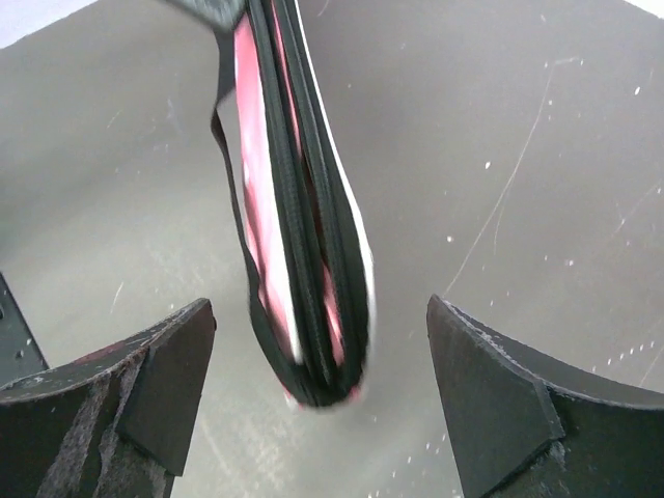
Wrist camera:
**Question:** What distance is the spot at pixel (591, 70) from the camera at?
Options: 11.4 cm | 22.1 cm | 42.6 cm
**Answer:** 42.6 cm

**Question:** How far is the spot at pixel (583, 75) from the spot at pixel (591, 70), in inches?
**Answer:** 0.5 in

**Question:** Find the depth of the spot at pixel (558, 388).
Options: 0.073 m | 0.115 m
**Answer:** 0.073 m

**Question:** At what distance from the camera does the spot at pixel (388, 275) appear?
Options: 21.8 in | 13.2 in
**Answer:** 13.2 in

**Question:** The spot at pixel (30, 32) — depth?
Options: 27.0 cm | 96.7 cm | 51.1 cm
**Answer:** 51.1 cm

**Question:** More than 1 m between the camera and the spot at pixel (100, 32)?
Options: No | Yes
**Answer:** No

